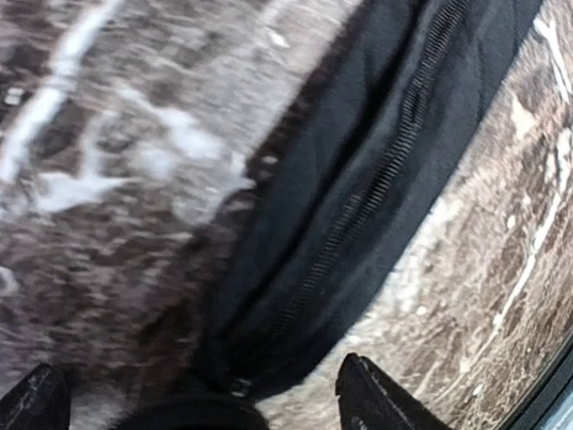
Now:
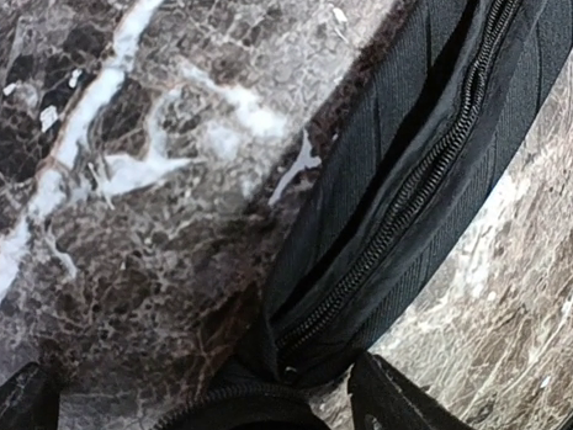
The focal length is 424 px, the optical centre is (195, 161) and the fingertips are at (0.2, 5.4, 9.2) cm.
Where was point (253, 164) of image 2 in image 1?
[185, 185]
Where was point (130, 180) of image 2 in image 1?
[66, 198]
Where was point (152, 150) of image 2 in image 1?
[87, 169]
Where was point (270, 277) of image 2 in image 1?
[210, 293]
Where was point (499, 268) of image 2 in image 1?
[429, 284]
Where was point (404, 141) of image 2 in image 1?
[343, 161]
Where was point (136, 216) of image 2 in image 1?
[72, 232]
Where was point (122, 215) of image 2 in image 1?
[59, 231]
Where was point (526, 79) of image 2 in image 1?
[469, 95]
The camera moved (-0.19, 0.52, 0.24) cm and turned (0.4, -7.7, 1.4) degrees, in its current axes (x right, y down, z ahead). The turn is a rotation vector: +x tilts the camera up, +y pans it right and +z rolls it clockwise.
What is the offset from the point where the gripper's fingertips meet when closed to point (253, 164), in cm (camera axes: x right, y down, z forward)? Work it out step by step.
Match in image 1: (185, 185)
Lens distortion: small
Corrected for the turn = (185, 185) rotated by (-0.4, 7.7, -1.4) degrees = (243, 188)
Disparity in y = 188 - 164 = 24 px
Pixels from centre = 188 - 161 = 27 px
Depth = (focal length * move down - pixels from centre * move ahead) / disparity = (424 * 0.52 - 27 * 0.24) / 24 = (220.48 - 6.48) / 24 = 214 / 24 = 8.9 cm
Right of the camera = (x - centre x) * depth / focal length = (253 - 195) * 8.9 / 424 = 1.2 cm
Down from the camera = (y - centre y) * depth / focal length = (164 - 161) * 8.9 / 424 = 0.1 cm
Offset = (right, down, depth) - fingertips = (1.2, 0.1, 8.9) - (0.2, 5.4, 9.2) = (1.0, -5.3, -0.3) cm
Between the fingers? no
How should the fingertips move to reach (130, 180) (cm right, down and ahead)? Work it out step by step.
Match in image 1: (66, 198)
Lens distortion: small
Corrected for the turn = (66, 198) rotated by (-0.4, 7.7, -1.4) degrees = (127, 202)
Disparity in y = 202 - 180 = 22 px
Pixels from centre = 202 - 161 = 41 px
Depth = (focal length * move down - pixels from centre * move ahead) / disparity = (424 * 0.52 - 41 * 0.24) / 22 = (220.48 - 9.84) / 22 = 210.64 / 22 = 9.6 cm
Right of the camera = (x - centre x) * depth / focal length = (130 - 195) * 9.6 / 424 = -1.5 cm
Down from the camera = (y - centre y) * depth / focal length = (180 - 161) * 9.6 / 424 = 0.4 cm
Offset = (right, down, depth) - fingertips = (-1.5, 0.4, 9.6) - (0.2, 5.4, 9.2) = (-1.7, -5.0, 0.4) cm
Between the fingers? no
